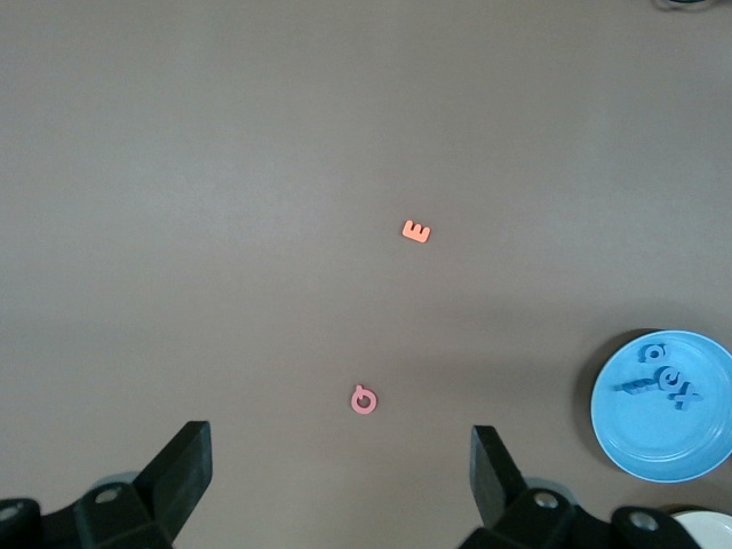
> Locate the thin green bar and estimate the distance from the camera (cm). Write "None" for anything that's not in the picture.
None
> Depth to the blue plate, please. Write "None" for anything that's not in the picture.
58.0 cm.
